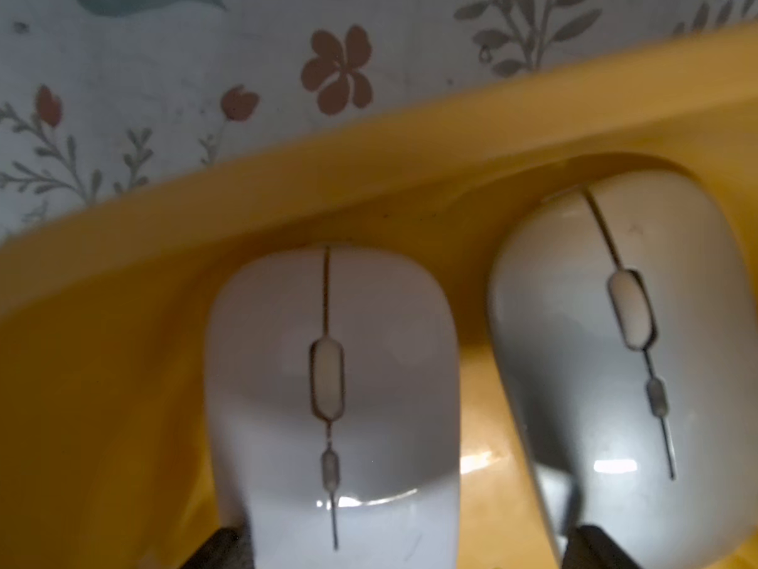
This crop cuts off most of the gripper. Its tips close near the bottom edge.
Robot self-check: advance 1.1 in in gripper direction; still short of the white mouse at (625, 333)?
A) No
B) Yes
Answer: A
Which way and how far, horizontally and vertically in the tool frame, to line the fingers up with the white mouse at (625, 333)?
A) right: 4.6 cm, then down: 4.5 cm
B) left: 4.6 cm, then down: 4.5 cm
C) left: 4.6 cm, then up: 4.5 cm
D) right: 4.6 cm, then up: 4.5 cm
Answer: D
